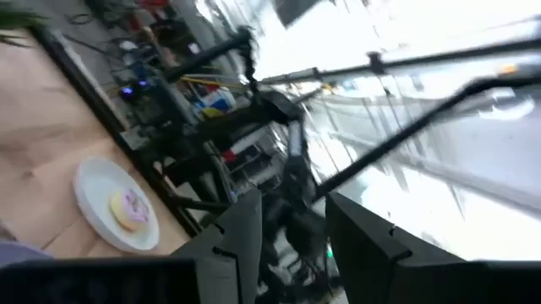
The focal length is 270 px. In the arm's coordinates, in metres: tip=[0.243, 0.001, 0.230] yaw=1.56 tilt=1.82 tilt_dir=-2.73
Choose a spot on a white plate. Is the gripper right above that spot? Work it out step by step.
White plate: pixel (102, 178)
Going straight down, the gripper lands: below the picture
Error right in the picture ≈ -0.163 m
Error up in the picture ≈ 0.293 m
Picture right, in the arm's axes = (cos(yaw), sin(yaw)) = (cos(1.56), sin(1.56)) = (0.011, 1.000)
Picture up, in the arm's axes = (-sin(yaw), cos(yaw)) = (-1.000, 0.011)
Move = error right * picture right + error up * picture up = -0.163 * (0.011, 1.000) + 0.293 * (-1.000, 0.011) = (-0.295, -0.160) m
Target = tip + move = (0.243, 0.001) + (-0.295, -0.160) = (-0.052, -0.159) m
Length of the move = sqrt((-0.295)^2 + (-0.160)^2) = 0.336 m
Lined up (within 0.02 m)? 0.336 >= 0.02, so no
